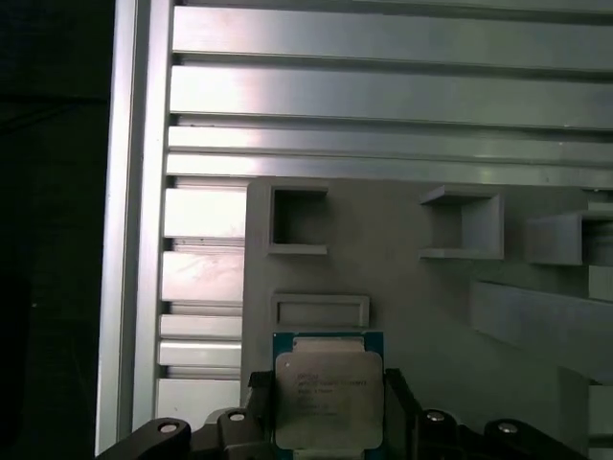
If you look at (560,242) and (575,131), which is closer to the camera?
(560,242)

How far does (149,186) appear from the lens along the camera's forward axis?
241mm

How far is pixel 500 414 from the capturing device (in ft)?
0.771

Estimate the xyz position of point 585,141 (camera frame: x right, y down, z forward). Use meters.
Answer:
(0.187, -0.062, 0.251)

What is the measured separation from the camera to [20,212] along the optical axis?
1.062 m

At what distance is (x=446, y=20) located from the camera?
0.249m

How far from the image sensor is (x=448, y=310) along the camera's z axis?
23.6 centimetres

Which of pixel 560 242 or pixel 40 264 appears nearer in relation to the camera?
pixel 560 242

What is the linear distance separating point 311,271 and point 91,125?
1.090 m

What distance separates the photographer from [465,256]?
19.8 centimetres

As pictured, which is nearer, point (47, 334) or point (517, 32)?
point (517, 32)

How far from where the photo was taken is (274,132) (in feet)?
0.804

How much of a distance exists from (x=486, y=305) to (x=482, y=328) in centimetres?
1.5

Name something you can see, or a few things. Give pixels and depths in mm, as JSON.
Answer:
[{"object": "cpu", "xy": [328, 384], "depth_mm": 148}]

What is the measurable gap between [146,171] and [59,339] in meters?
1.054

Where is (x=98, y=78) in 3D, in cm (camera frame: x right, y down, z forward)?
(-59.0, -44.5, 107.5)

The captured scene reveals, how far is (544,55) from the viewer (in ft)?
0.819

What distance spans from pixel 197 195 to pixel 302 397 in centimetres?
14.5
